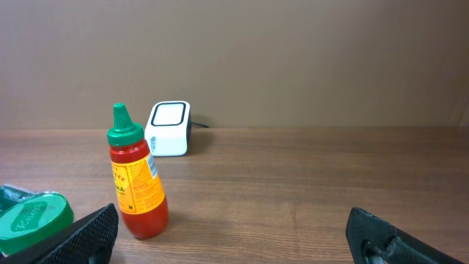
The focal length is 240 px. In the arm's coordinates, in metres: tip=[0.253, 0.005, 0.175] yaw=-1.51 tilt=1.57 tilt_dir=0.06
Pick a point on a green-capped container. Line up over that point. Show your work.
Green-capped container: at (39, 216)
Spot straight below the gripper: below the image
Offset right in the image ≈ -0.209 m
Offset up in the image ≈ 0.116 m
Image right, in the arm's axes = (cos(yaw), sin(yaw)) = (cos(-1.51), sin(-1.51)) = (0.061, -0.998)
Image up, in the arm's axes = (-sin(yaw), cos(yaw)) = (0.998, 0.061)
Move = offset right × image right + offset up × image up = -0.209 × (0.061, -0.998) + 0.116 × (0.998, 0.061) = (0.103, 0.216) m
Goal = tip + move = (0.253, 0.005) + (0.103, 0.216) = (0.356, 0.221) m
Distance to move = √(0.103² + 0.216²) = 0.239 m
Already lined up (within 0.02 m)? 0.239 ≥ 0.02, so no
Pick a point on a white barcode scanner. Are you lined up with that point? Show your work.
White barcode scanner: at (168, 125)
Spot straight below the gripper: below the image
Offset right in the image ≈ -0.145 m
Offset up in the image ≈ 0.400 m
Image right, in the arm's axes = (cos(yaw), sin(yaw)) = (cos(-1.51), sin(-1.51)) = (0.061, -0.998)
Image up, in the arm's axes = (-sin(yaw), cos(yaw)) = (0.998, 0.061)
Move = offset right × image right + offset up × image up = -0.145 × (0.061, -0.998) + 0.400 × (0.998, 0.061) = (0.390, 0.169) m
Goal = tip + move = (0.253, 0.005) + (0.390, 0.169) = (0.643, 0.174) m
Distance to move = √(0.390² + 0.169²) = 0.425 m
Lined up (within 0.02 m)? 0.425 ≥ 0.02, so no
